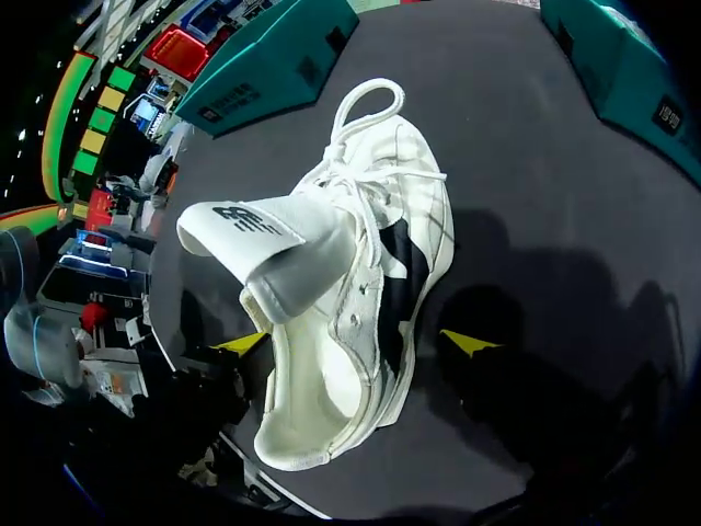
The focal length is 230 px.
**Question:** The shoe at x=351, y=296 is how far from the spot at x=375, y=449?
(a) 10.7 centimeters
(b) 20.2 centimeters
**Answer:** b

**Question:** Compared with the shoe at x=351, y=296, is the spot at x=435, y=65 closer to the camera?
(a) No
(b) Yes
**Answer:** a

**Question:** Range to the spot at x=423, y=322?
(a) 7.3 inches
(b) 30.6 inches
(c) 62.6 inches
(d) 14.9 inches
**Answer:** a

